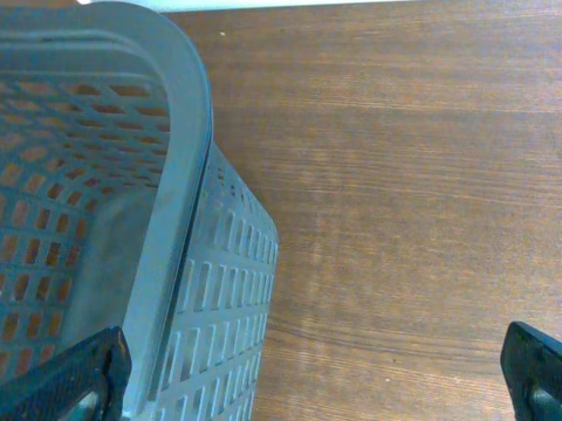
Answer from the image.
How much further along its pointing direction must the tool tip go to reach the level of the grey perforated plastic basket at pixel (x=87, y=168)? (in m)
0.295 meters
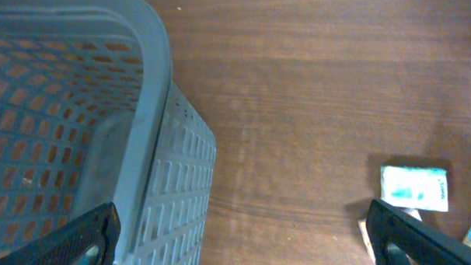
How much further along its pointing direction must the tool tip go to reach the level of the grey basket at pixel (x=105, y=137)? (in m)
0.313 meters
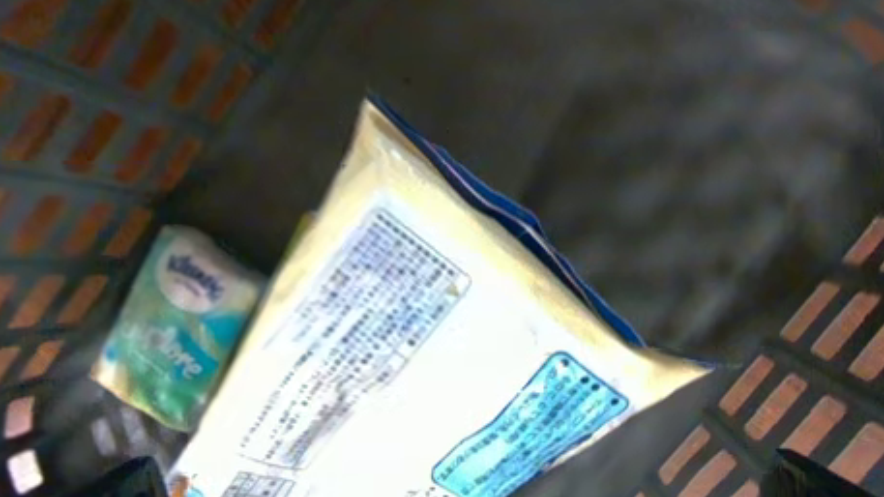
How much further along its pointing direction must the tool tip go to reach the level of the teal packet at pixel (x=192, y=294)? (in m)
0.155 meters
